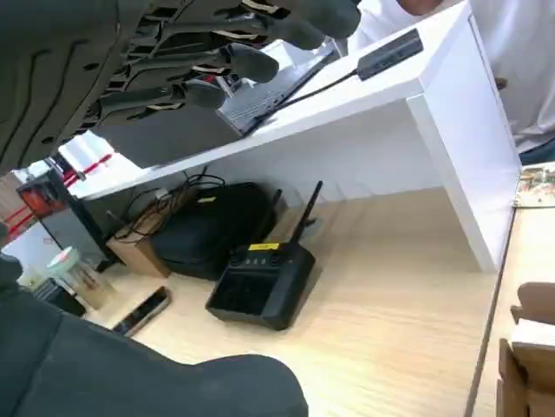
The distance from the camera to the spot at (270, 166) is 0.786 metres.
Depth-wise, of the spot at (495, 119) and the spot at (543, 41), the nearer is the spot at (495, 119).
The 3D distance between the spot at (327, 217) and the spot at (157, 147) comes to 0.342 metres.
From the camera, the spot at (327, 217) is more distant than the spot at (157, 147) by 0.106 metres.
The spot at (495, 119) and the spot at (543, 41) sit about 0.350 metres from each other.
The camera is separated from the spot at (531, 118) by 0.793 metres.
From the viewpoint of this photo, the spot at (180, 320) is 0.738 metres away.
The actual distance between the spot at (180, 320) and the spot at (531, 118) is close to 0.824 metres.
